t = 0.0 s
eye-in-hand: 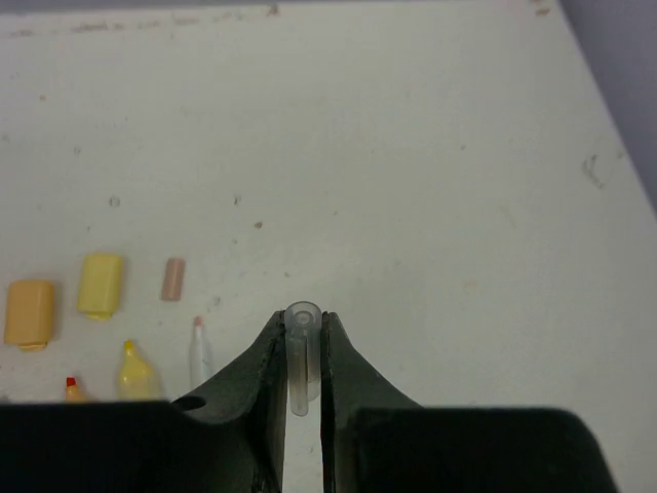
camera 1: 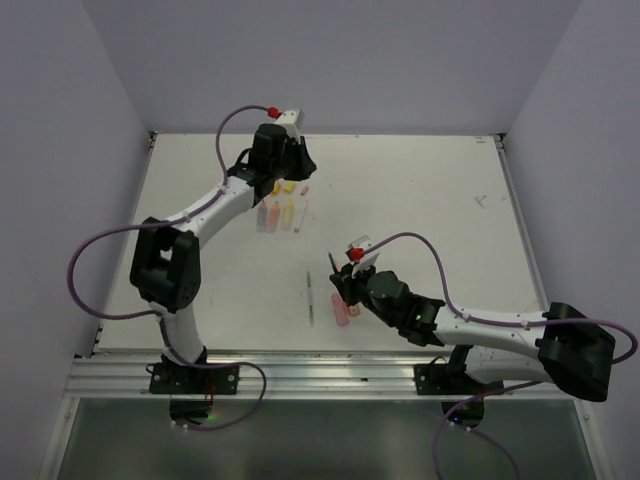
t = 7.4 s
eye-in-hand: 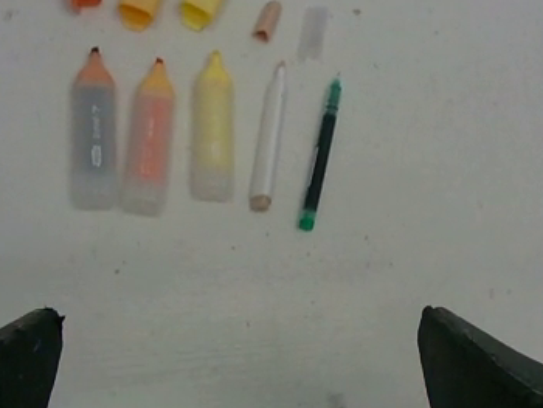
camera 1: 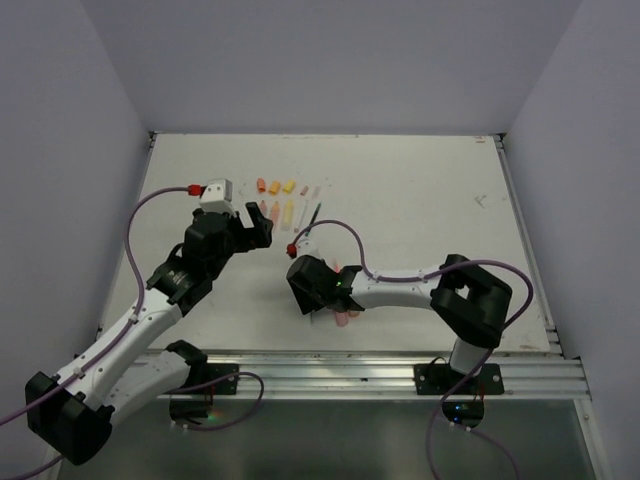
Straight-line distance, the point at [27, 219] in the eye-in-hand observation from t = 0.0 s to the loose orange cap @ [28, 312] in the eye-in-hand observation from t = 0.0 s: 6.7 centimetres.
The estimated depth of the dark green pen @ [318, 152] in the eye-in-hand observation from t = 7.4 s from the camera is 40.5 centimetres.
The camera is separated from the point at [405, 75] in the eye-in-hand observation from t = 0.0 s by 42.8 centimetres.
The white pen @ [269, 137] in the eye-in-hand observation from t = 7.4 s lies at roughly 39.9 centimetres from the camera.
